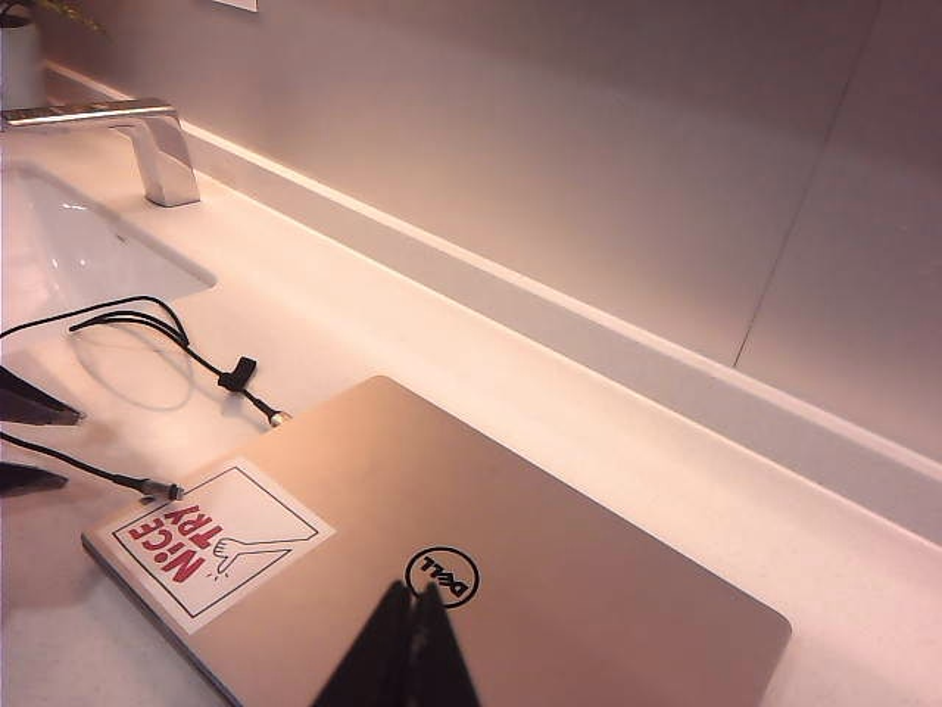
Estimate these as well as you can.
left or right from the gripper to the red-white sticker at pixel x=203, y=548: Left.
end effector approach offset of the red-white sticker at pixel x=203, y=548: 19 cm.
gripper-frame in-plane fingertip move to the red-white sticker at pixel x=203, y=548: Left 14 cm, down 20 cm.
